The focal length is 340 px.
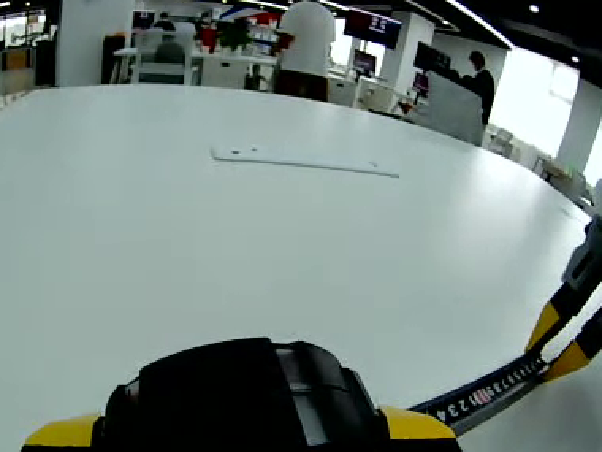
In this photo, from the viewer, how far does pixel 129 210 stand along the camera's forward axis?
0.26 meters

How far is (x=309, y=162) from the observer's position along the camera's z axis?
46.0cm

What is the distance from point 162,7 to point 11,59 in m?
3.05

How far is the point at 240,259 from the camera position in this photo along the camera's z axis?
24.1 centimetres

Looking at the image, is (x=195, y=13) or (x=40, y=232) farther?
(x=195, y=13)

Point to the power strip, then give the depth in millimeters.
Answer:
(304, 160), 461 millimeters

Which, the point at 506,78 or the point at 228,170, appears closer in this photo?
the point at 228,170

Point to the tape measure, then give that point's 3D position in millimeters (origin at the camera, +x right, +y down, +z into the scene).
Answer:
(241, 446), at (-12, 49, 62)

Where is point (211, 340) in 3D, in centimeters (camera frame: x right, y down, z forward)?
(-4.9, 6.3, 17.3)

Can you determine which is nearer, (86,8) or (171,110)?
(171,110)

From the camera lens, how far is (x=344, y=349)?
19.2cm

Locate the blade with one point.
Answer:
[487, 398]

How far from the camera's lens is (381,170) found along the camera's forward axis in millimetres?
519

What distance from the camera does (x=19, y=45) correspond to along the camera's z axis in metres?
3.57

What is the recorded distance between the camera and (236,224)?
282mm

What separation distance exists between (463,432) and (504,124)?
6.58m

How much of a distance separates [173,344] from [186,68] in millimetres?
3189

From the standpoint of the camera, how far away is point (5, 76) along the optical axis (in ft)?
10.43

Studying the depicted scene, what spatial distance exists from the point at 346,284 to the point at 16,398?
226 mm

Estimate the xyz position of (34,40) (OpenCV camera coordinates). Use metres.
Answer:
(-4.235, -3.280, 3.630)
